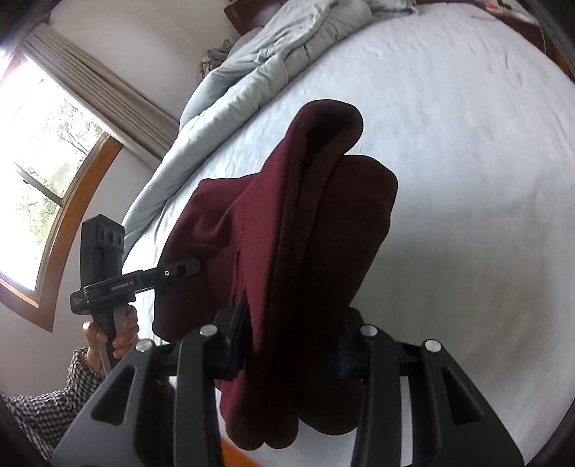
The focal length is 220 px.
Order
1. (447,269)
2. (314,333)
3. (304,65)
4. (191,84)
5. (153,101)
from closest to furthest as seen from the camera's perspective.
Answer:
(314,333)
(447,269)
(304,65)
(153,101)
(191,84)

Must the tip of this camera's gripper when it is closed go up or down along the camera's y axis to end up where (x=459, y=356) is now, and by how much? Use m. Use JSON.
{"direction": "down", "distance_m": 0.088}

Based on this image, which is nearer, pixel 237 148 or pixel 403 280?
pixel 403 280

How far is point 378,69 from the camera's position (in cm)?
47.0

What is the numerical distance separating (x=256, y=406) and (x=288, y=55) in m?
1.009

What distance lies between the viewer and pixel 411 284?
0.219 meters

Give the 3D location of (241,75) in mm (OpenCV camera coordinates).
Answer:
(-216, -728, 788)

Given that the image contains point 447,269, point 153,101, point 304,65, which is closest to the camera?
point 447,269

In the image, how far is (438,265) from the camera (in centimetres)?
20.8

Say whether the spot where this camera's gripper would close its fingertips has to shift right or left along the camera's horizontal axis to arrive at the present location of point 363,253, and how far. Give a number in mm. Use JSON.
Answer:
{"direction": "right", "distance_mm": 32}

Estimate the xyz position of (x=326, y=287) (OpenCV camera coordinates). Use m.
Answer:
(0.016, 0.022, 0.091)

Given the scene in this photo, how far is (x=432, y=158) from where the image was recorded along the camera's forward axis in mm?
271

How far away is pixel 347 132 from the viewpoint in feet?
0.359

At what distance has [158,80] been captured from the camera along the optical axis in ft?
3.797

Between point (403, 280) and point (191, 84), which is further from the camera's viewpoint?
point (191, 84)

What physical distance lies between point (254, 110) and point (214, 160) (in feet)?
0.796

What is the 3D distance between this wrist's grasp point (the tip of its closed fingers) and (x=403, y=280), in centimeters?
16.5

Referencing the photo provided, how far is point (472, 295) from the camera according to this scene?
0.551 ft

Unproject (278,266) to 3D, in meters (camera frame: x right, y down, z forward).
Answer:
(-0.004, 0.012, 0.085)

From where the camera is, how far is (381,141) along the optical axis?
13.81 inches

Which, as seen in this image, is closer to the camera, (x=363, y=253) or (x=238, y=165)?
(x=363, y=253)

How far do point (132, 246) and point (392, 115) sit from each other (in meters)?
1.034

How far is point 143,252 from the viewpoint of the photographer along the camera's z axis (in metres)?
0.695

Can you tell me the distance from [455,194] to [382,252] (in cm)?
13.1

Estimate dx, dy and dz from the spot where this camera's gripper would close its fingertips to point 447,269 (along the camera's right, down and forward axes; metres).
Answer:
(0.177, 0.002, 0.068)

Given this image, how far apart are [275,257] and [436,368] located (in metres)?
0.075

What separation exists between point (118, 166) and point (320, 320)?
65.92 inches
